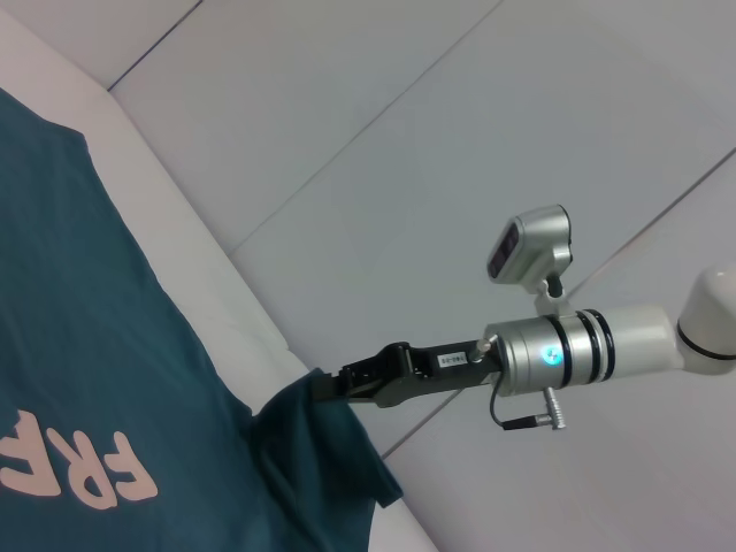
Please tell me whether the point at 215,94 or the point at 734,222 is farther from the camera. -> point at 215,94
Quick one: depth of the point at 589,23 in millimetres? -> 912
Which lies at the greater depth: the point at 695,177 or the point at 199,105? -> point at 199,105
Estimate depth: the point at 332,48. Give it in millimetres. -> 1044
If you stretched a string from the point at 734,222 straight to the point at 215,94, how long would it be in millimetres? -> 751
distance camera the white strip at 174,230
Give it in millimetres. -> 884
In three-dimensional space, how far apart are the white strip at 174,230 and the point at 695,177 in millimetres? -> 634
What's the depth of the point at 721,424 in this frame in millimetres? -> 776
